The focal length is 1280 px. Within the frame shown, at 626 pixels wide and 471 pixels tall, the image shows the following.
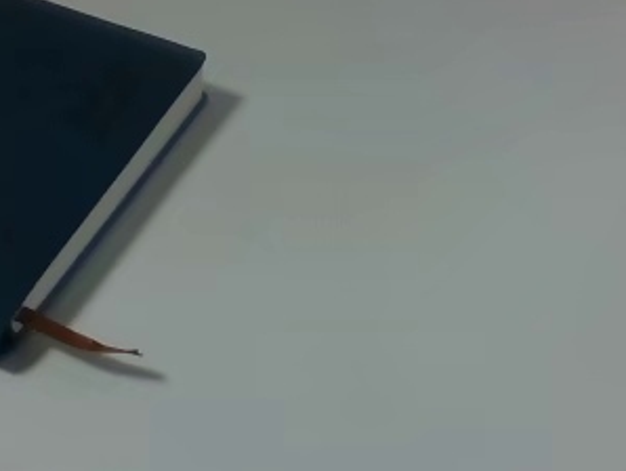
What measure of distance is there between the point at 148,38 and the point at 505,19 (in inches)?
6.40

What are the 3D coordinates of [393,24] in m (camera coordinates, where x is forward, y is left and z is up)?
(0.578, -0.036, 0.094)

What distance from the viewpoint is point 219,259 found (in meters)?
0.480

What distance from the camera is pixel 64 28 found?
53.4 centimetres

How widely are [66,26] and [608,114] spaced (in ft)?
0.750

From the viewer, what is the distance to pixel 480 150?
525 millimetres

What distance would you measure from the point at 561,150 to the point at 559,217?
0.038 meters

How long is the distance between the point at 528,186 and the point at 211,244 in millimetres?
129

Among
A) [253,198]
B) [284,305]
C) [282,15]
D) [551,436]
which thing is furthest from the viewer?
[282,15]

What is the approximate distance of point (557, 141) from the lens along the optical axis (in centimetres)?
53.1

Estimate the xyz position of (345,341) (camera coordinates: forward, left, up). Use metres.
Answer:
(0.456, -0.012, -0.038)

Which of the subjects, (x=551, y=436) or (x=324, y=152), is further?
(x=324, y=152)

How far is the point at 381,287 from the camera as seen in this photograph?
18.65 inches

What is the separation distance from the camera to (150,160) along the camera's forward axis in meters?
0.501

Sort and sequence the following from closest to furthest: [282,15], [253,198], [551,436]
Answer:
[551,436] → [253,198] → [282,15]

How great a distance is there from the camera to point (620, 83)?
0.557 m

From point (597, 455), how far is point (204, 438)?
0.131 metres

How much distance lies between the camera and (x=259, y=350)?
45.2cm

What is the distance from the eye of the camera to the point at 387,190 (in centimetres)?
50.8

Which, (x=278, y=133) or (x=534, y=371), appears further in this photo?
(x=278, y=133)

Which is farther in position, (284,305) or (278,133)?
(278,133)

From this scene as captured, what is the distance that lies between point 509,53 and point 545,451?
8.12 inches

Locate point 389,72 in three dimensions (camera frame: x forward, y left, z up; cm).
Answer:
(55.6, -3.3, 7.0)
